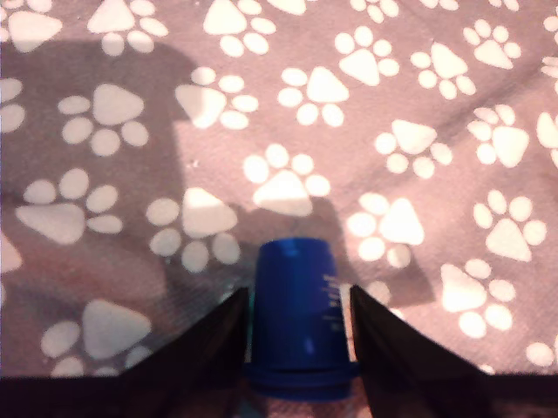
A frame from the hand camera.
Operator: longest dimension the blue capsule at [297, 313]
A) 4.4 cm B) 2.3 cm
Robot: A) 4.4 cm
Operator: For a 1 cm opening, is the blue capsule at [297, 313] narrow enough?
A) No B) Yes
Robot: A) No
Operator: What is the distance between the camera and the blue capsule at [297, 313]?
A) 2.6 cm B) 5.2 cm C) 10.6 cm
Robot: C) 10.6 cm
